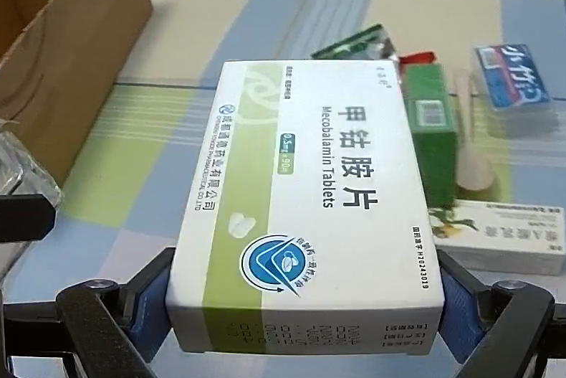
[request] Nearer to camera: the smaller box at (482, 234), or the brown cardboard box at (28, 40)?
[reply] smaller box
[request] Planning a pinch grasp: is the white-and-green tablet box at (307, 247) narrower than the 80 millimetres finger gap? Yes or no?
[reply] Yes.
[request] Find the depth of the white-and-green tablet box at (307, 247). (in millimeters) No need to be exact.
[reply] 121
